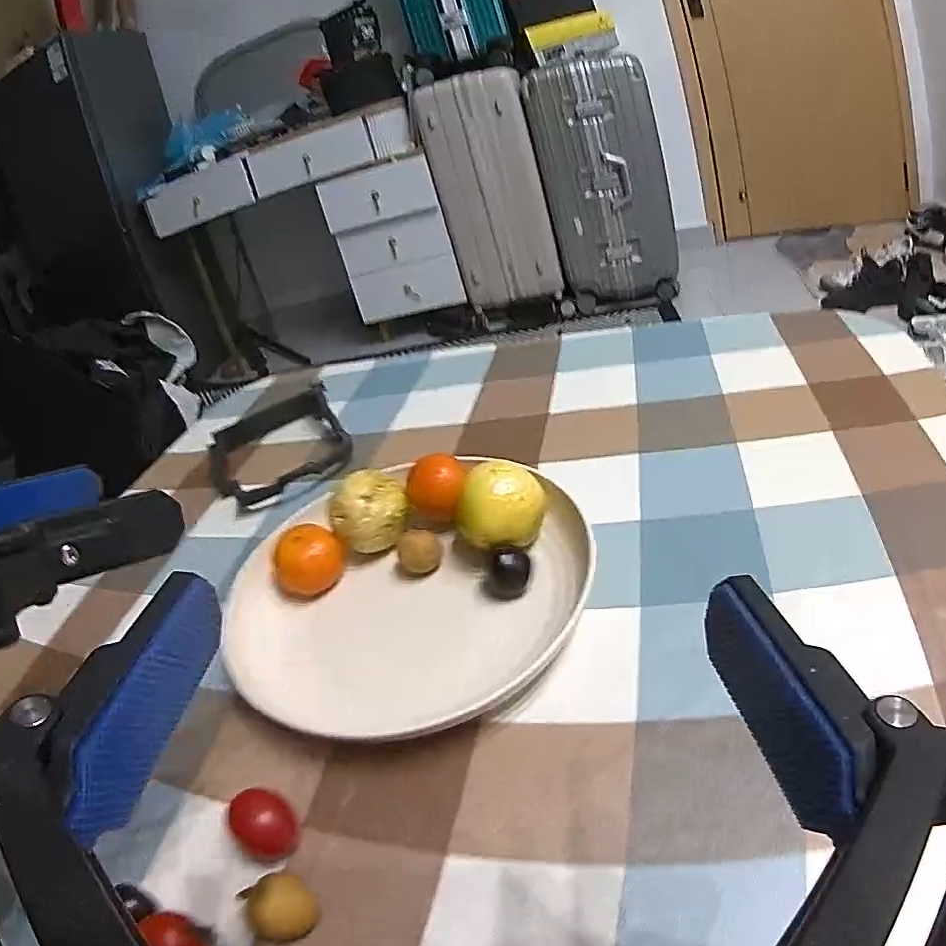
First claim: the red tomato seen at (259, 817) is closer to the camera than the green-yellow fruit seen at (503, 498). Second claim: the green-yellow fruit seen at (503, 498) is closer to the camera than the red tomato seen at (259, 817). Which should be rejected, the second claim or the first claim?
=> The second claim.
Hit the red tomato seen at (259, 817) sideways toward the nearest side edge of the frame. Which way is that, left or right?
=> Left.
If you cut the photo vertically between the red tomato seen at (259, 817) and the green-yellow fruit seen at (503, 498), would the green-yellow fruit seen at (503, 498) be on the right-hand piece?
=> Yes.
